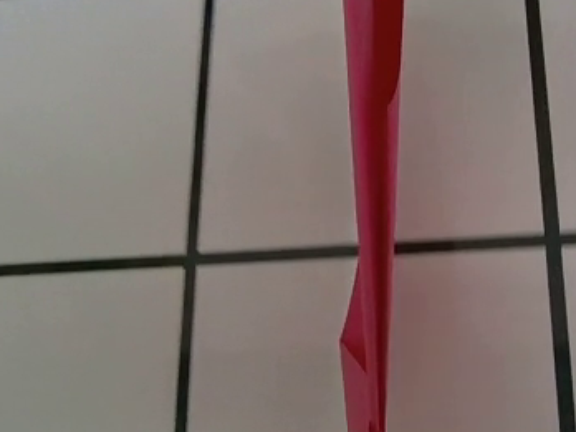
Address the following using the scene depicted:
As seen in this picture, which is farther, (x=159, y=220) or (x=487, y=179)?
(x=159, y=220)

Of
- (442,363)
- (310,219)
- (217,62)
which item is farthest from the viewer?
(217,62)

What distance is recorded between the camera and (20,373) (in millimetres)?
195

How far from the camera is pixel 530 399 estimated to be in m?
0.15

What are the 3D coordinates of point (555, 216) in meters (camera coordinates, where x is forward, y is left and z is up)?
(0.163, -0.069, 0.000)

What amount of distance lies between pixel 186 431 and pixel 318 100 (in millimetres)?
100

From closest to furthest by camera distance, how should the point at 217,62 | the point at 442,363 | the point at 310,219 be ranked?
the point at 442,363, the point at 310,219, the point at 217,62

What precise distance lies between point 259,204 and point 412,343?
59 millimetres

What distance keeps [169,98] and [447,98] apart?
0.09 metres

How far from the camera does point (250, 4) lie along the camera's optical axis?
0.21 m

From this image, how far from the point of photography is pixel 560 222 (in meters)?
0.16

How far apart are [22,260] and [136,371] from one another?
0.05 meters

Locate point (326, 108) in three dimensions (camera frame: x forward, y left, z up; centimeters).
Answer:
(19.2, -1.2, 3.1)

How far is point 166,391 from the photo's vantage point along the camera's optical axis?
18.0cm

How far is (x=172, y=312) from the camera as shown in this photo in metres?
0.19

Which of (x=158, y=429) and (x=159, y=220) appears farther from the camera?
(x=159, y=220)

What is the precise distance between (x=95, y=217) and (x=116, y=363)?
45 millimetres

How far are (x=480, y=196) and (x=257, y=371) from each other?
76mm

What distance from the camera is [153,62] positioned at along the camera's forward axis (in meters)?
0.22

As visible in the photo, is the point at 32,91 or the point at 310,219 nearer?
the point at 310,219

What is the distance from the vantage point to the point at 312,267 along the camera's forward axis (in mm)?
179

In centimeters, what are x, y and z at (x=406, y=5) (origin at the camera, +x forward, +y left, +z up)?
(19.6, -3.5, 6.2)

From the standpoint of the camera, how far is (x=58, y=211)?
0.685 feet
